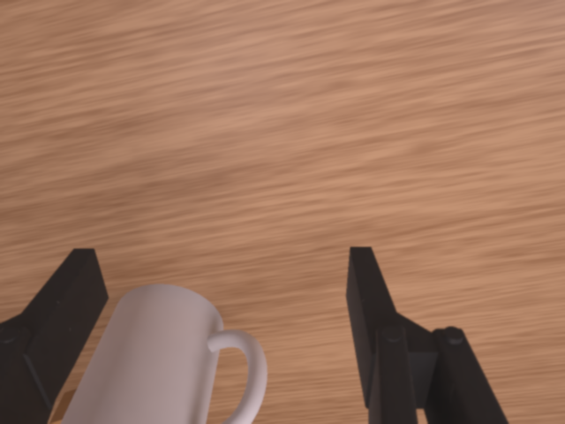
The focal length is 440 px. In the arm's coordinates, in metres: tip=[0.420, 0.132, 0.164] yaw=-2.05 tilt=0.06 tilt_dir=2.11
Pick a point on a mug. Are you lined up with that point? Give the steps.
Mug: at (163, 363)
Where the gripper would land: (248, 164)
Gap right in the image ~ -0.043 m
Gap up in the image ~ -0.085 m
Image right, in the arm's axes = (cos(yaw), sin(yaw)) = (cos(-2.05), sin(-2.05)) = (-0.461, -0.887)
Image up, in the arm's axes = (-sin(yaw), cos(yaw)) = (0.887, -0.461)
Move = gap right * image right + gap up * image up = -0.043 * (-0.461, -0.887) + (-0.085) * (0.887, -0.461) = (-0.056, 0.077) m
Goal = tip + move = (0.420, 0.132) + (-0.056, 0.077) = (0.364, 0.209) m
Length of the move = sqrt((-0.056)**2 + 0.077**2) = 0.095 m
Lined up (within 0.02 m)? 0.095 >= 0.02, so no
